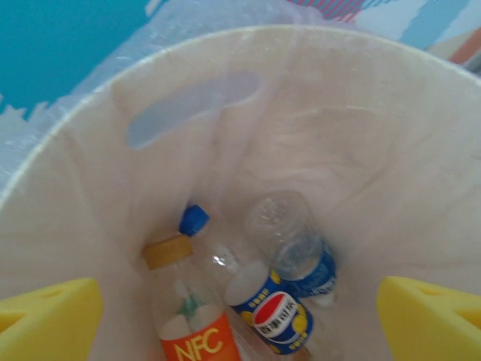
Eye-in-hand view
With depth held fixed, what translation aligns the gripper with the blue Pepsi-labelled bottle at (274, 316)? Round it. right 0.04m and down 0.16m
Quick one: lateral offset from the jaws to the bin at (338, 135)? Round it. right 0.07m
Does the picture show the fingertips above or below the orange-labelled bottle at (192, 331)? above
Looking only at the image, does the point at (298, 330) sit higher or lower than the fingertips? lower
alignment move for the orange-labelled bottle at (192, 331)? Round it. left 0.04m and down 0.14m
